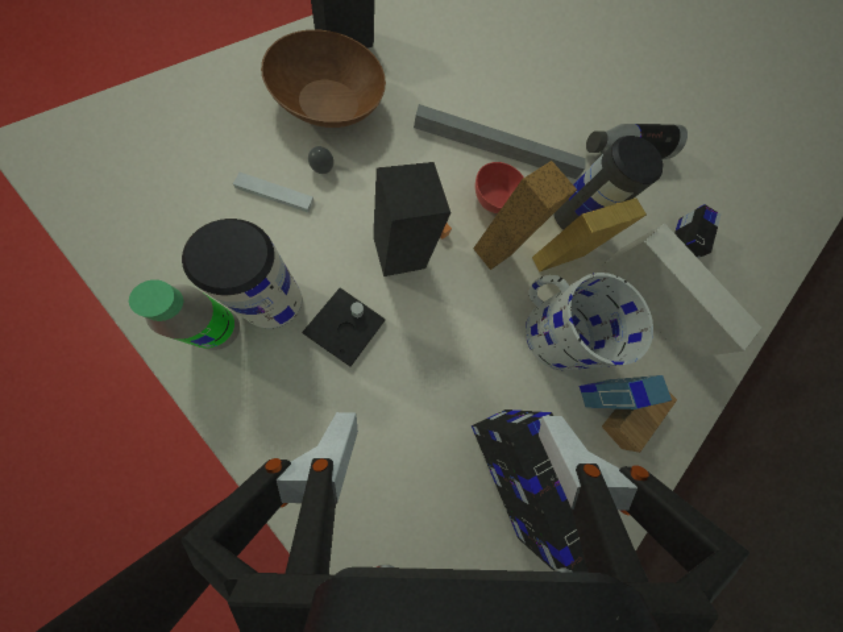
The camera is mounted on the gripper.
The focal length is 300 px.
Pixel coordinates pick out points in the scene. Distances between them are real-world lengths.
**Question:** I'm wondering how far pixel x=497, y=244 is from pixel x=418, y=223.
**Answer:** 5.2 in

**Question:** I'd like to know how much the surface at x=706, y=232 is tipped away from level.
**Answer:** 0 deg

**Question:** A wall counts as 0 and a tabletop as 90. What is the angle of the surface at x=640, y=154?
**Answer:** 90 deg

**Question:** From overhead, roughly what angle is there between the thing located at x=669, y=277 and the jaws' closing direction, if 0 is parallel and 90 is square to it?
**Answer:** 50 deg

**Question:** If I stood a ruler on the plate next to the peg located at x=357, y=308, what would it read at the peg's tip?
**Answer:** 0.7 in

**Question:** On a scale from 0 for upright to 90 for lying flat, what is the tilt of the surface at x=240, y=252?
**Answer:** 90 deg

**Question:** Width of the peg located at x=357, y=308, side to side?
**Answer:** 0.5 in

